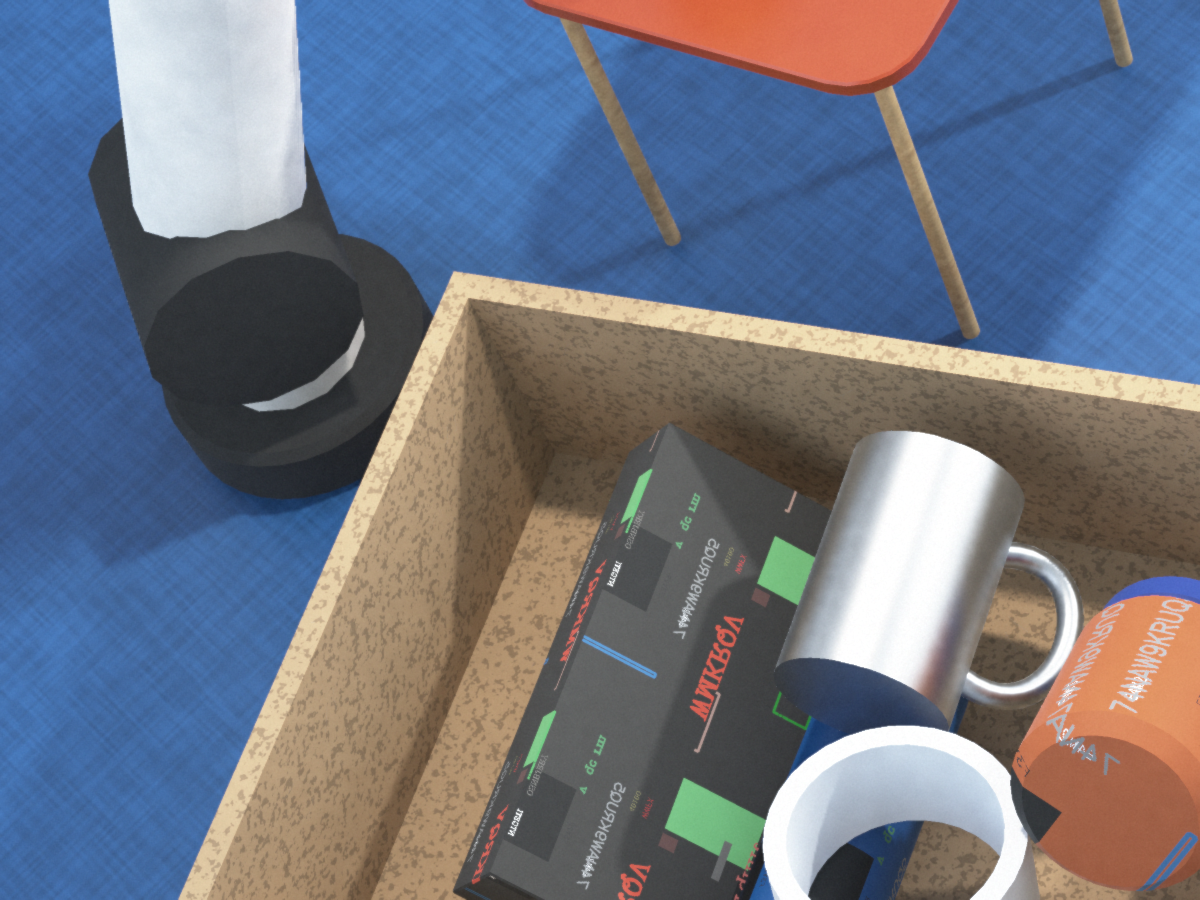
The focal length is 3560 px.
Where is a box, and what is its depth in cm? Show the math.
Pixel: (658, 693)
Edges: (548, 653), (796, 753)
Apparent span = sqrt((796 - 548)^2 + (753 - 653)^2) = 267 px
Real span: about 10.2 cm
Depth = focal length * real span / apparent span = 3560 * 10.2 / 267 = 136.0 cm
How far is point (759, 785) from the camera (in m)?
1.339
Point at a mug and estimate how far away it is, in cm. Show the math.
Pixel: (915, 590)
Edges: (901, 725), (995, 463)
Apparent span = sqrt((995 - 901)^2 + (725 - 463)^2) = 278 px
Real span: about 10.1 cm
Depth = focal length * real span / apparent span = 3560 * 10.1 / 278 = 129.3 cm
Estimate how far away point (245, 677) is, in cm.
148.1
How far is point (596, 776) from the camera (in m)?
1.314
